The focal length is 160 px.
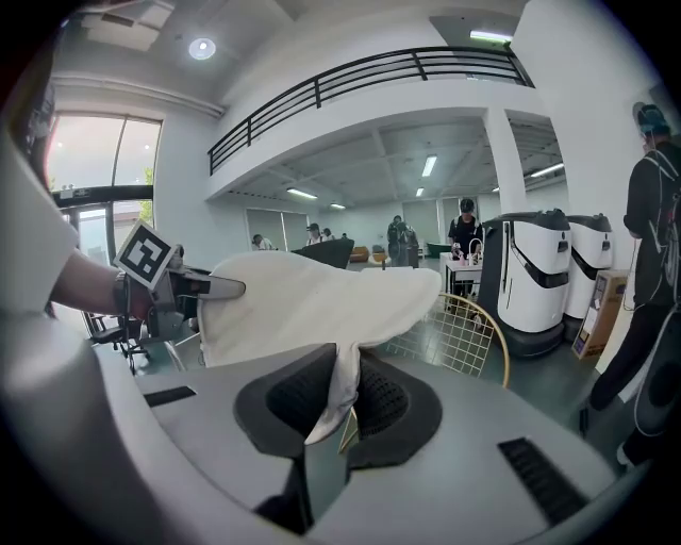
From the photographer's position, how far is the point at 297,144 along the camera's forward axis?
1.905 m

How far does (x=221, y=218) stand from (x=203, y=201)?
0.647m

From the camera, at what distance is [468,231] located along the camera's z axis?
6.193ft

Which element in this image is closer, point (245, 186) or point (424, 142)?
point (424, 142)

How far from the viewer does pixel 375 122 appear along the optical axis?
1540 mm

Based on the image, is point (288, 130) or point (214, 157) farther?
point (214, 157)

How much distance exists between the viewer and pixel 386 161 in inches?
113.24

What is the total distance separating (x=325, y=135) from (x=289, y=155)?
2.300 feet

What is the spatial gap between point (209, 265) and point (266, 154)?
3046 millimetres

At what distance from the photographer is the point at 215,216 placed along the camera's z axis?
134.96 inches

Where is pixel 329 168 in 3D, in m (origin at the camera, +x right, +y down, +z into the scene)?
(-0.286, -2.269, 3.275)

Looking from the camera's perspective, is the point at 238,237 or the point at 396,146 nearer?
the point at 396,146

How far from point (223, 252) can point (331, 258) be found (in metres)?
4.261

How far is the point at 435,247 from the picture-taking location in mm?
5938

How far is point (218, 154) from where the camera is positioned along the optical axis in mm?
2821

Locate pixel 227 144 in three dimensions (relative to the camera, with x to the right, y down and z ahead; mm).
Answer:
(-2615, -2855, 2646)

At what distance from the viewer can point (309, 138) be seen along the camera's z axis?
5.982 feet

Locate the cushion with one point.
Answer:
[310, 297]
